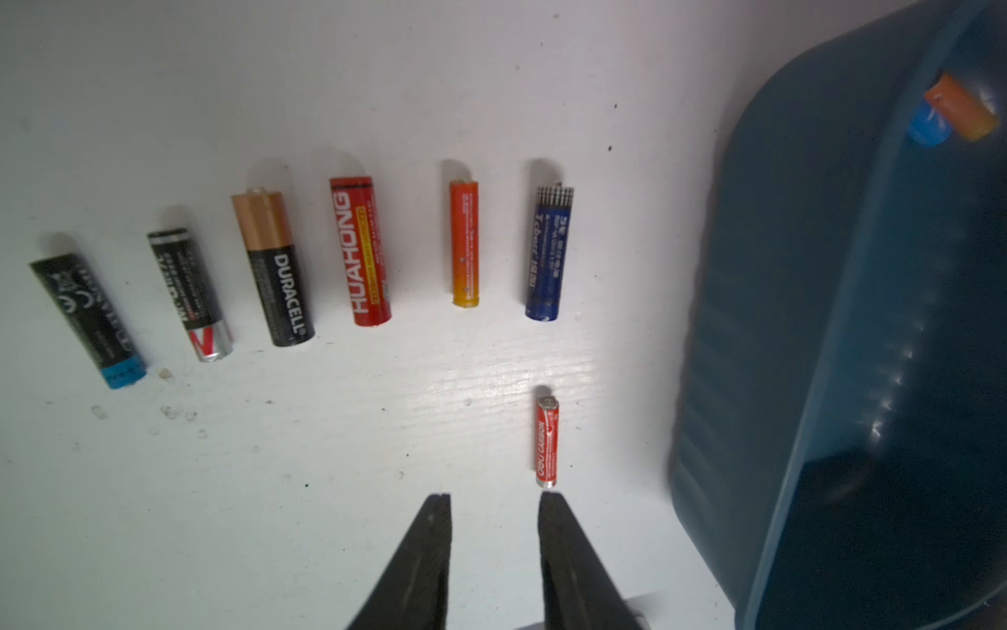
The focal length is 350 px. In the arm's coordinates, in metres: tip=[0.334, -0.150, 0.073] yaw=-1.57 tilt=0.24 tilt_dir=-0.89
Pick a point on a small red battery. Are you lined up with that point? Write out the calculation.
Small red battery: at (546, 442)
Going straight down, the gripper lands at: (471, 387)
Offset right in the image: about 0.033 m
Offset up in the image: about -0.026 m
Image right, in the arm's axes = (cos(yaw), sin(yaw)) = (cos(-1.57), sin(-1.57)) = (0.001, -1.000)
Image up, in the arm's axes = (-sin(yaw), cos(yaw)) = (1.000, 0.001)
Move = offset right * image right + offset up * image up = 0.033 * (0.001, -1.000) + (-0.026) * (1.000, 0.001) = (-0.026, -0.033) m
New position = tip + move = (0.334, -0.150) + (-0.026, -0.033) = (0.308, -0.183) m
Length of the move = sqrt((-0.026)^2 + (-0.033)^2) = 0.042 m
Lined up (within 0.02 m)? 0.042 >= 0.02, so no
